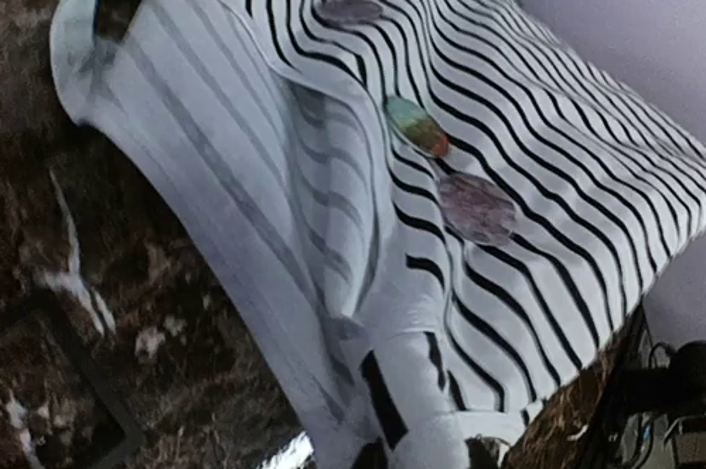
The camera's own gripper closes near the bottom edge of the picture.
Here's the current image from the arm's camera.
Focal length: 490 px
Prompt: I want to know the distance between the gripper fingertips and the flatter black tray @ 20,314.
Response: around 15.6 centimeters

